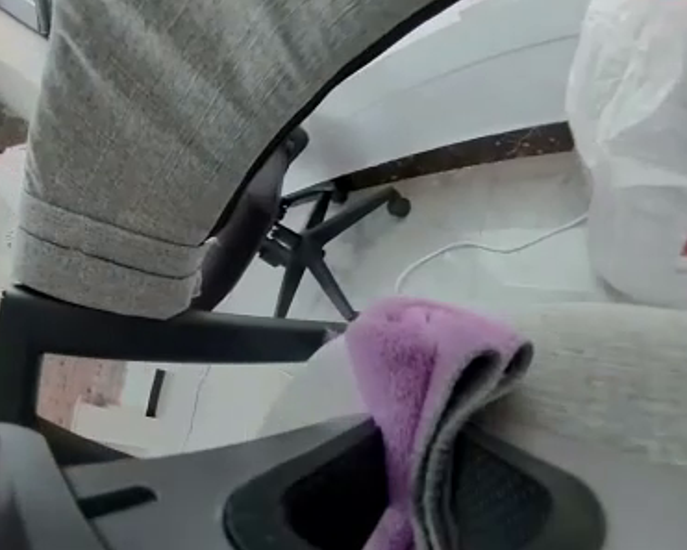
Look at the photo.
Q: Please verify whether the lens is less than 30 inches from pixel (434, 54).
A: yep
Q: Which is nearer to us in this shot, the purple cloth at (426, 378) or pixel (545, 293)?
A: purple cloth at (426, 378)
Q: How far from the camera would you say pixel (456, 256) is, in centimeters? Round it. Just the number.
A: 67
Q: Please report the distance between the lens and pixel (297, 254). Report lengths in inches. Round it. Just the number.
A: 36
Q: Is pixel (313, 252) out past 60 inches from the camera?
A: nope
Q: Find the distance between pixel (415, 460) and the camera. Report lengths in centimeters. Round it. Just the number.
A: 8
